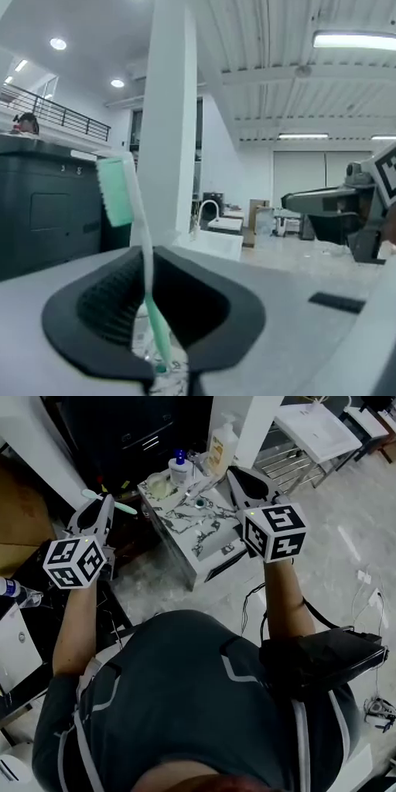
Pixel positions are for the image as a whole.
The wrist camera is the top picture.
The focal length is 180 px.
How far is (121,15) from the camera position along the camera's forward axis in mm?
2520

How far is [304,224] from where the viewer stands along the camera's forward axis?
16.878ft

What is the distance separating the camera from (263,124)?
4119 millimetres

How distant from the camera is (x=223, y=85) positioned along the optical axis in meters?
2.383

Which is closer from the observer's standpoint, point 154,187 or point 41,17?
point 154,187

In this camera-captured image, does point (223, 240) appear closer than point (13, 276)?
No

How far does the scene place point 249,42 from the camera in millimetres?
1684

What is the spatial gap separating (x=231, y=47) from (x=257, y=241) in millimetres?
4392

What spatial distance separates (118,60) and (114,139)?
143.97 inches

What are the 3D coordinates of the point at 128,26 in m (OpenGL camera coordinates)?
(-1.447, 4.230, -2.891)

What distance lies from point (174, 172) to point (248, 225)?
5668 mm

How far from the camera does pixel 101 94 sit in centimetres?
597.5

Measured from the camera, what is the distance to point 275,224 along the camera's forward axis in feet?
18.774

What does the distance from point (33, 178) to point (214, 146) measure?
633.5 cm

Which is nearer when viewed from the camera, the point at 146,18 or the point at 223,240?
the point at 223,240

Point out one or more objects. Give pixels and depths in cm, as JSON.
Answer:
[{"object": "toothbrush", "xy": [128, 216], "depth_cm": 9.5}]

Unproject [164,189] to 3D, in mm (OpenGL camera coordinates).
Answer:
(-155, 39, -825)

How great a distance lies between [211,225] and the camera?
2474 mm
